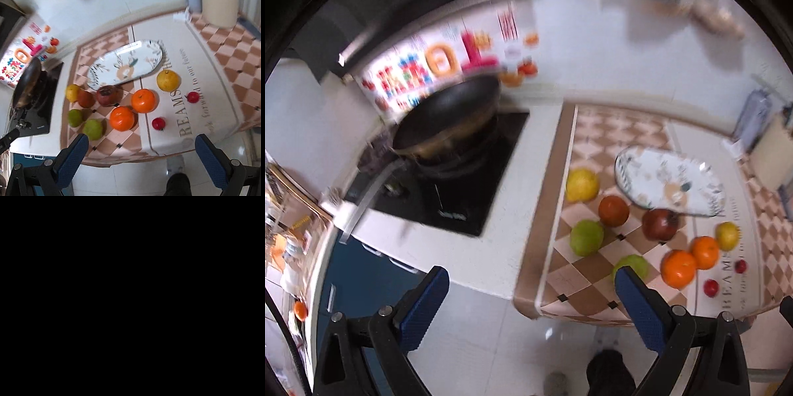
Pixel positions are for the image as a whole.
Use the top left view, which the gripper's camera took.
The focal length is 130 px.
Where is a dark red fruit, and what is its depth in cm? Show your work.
Pixel: (109, 95)
Endpoints: (105, 85), (110, 106)
Size in the image = √((110 - 105)² + (106 - 85)²) = 22 px
Physical size ≈ 5.8 cm
Depth = focal length × physical size / size in the image = 130 × 5.8 / 22 = 34.3 cm
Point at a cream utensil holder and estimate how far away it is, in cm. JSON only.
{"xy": [219, 1], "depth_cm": 28.4}
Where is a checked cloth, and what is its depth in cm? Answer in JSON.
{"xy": [247, 73], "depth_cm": 26.6}
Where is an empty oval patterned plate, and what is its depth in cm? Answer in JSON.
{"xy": [125, 64], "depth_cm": 39.9}
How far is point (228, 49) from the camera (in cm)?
31.3
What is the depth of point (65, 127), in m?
0.392
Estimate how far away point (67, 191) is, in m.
0.955
